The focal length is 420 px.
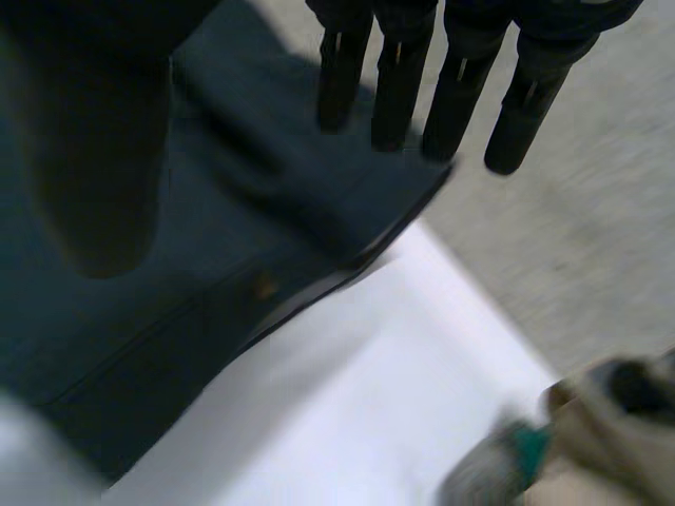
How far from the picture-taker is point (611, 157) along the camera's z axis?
0.504 m

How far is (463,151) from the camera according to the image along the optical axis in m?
0.589

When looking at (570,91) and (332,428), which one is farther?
(570,91)

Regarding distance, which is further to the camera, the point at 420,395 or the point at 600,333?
the point at 600,333

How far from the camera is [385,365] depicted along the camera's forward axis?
339mm

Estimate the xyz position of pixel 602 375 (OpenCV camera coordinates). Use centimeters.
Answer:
(19.9, 9.4, 30.5)

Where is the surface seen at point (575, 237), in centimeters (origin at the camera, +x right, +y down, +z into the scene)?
(31.5, -1.6, 54.0)

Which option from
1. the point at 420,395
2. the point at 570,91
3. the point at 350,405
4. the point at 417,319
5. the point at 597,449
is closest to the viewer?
the point at 597,449

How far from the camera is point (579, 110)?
0.511 metres

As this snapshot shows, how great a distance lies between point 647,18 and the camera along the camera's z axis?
0.464m

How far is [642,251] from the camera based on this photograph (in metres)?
0.506

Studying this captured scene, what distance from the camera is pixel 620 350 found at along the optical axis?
538 millimetres

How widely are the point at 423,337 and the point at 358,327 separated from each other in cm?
9.4

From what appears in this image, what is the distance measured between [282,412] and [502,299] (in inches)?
17.71

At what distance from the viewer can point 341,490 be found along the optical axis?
0.236m

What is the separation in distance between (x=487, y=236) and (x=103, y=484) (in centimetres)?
54.1

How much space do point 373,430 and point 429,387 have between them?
0.312ft

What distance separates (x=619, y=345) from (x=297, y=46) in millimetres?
649

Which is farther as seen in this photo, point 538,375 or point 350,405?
point 538,375

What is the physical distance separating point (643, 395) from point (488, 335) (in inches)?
9.84

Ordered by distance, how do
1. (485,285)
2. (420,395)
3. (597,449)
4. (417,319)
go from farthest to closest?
(485,285), (417,319), (420,395), (597,449)

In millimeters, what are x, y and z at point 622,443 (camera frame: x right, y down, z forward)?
(152, 102, 217)

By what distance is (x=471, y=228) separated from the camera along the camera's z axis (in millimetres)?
602
